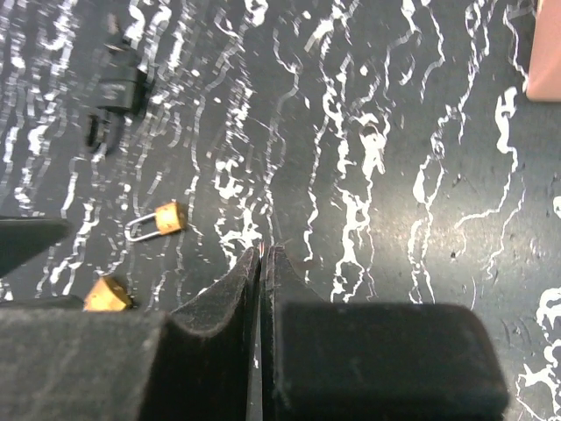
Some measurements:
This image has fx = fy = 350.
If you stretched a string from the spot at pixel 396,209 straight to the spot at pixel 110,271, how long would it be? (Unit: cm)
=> 31.7 cm.
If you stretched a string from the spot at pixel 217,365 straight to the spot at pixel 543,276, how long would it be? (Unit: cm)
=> 28.2 cm.
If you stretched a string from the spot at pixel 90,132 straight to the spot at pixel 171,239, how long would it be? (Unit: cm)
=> 18.6 cm.
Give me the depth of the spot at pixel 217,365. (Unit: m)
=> 0.053 m.
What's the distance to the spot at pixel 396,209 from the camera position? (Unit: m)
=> 0.292 m.
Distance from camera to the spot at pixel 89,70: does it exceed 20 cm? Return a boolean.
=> True
